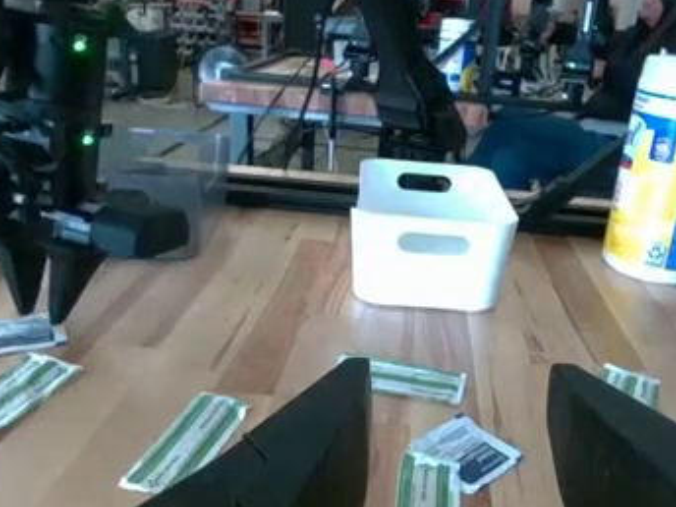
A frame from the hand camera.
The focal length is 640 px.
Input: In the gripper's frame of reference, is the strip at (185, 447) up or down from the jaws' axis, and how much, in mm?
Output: down by 152 mm
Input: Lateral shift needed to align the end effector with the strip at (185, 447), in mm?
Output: left by 140 mm
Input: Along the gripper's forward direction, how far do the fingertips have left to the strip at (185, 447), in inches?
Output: about 8.2 in
